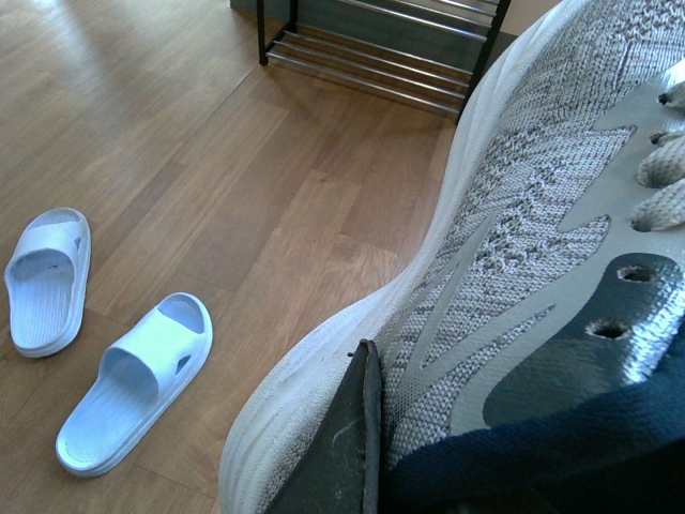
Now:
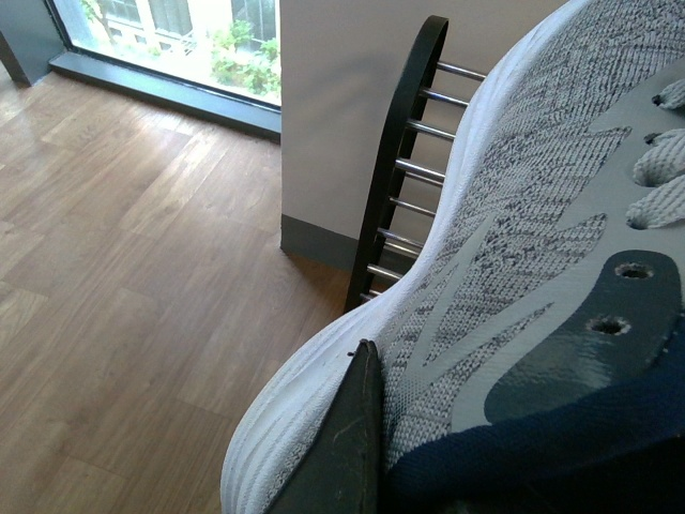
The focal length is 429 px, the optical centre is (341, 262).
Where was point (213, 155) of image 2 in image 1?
hidden
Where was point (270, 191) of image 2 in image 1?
hidden
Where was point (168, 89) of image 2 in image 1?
hidden
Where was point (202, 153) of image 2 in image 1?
hidden
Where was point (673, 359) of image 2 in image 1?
on the gripper
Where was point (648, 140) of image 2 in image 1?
on the gripper
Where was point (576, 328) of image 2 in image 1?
on the gripper
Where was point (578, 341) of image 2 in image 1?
on the gripper
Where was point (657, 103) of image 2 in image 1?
on the gripper
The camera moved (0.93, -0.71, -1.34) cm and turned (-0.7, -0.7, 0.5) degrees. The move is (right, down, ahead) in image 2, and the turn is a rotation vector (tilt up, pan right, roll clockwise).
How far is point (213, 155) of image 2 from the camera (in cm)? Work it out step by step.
In image 1: hidden, so can't triangulate
Estimated depth ≈ 105.7 cm
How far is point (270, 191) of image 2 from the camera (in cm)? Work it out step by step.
In image 1: hidden, so can't triangulate
Estimated depth ≈ 100.2 cm
